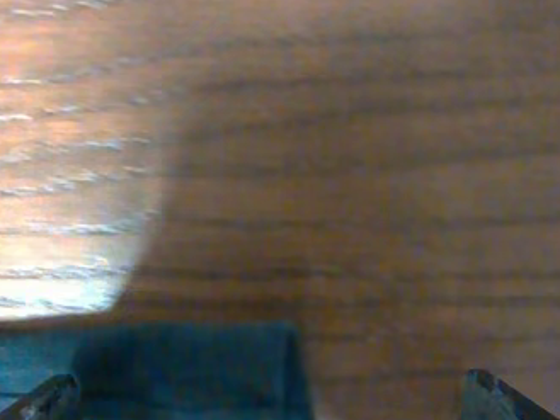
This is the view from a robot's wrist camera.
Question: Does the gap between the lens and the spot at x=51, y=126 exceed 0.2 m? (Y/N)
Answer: N

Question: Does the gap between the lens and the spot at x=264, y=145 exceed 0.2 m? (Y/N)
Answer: N

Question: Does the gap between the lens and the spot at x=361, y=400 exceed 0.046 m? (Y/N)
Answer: Y

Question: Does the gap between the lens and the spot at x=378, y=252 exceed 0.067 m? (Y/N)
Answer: Y

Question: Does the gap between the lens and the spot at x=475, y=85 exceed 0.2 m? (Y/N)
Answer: N

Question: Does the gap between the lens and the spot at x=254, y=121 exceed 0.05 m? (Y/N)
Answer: Y

